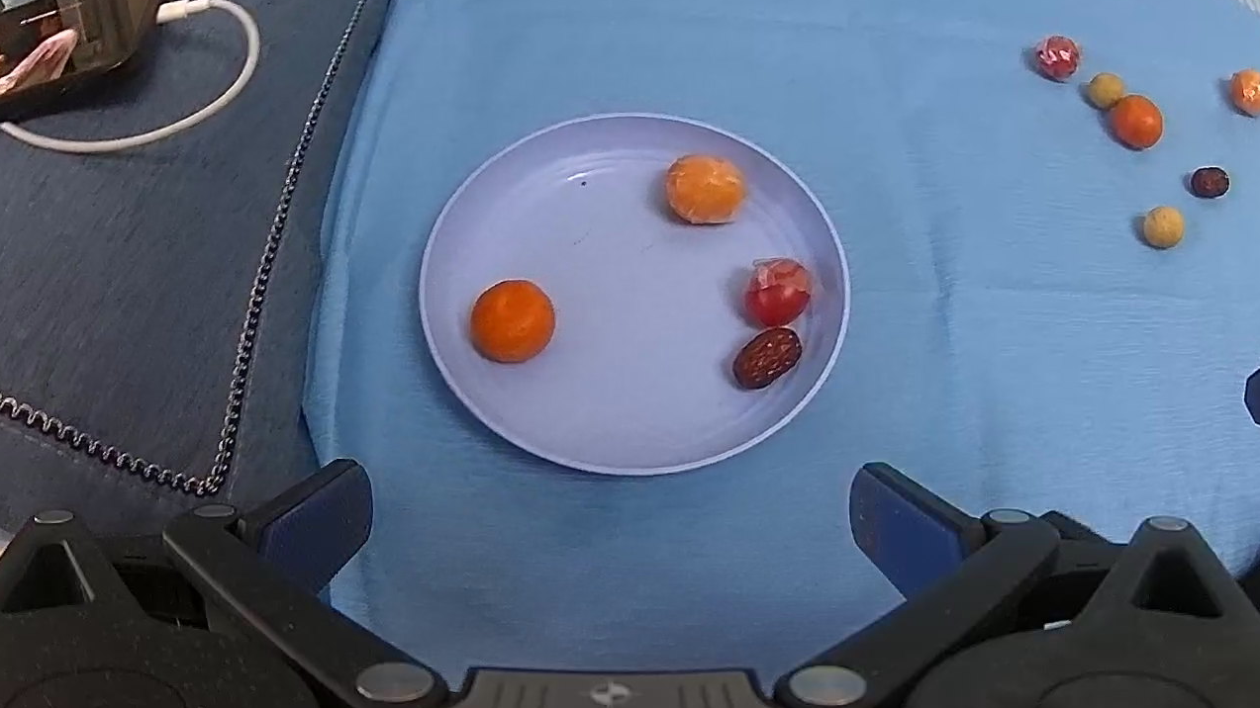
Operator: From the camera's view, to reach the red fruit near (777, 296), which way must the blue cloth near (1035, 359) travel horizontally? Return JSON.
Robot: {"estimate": "left"}
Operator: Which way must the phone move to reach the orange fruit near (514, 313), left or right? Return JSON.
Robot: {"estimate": "right"}
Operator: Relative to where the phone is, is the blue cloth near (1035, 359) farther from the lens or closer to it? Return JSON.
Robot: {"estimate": "farther"}
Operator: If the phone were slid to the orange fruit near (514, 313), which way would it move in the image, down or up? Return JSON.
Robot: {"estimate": "down"}
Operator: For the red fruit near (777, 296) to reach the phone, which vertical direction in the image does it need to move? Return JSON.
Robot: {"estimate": "up"}
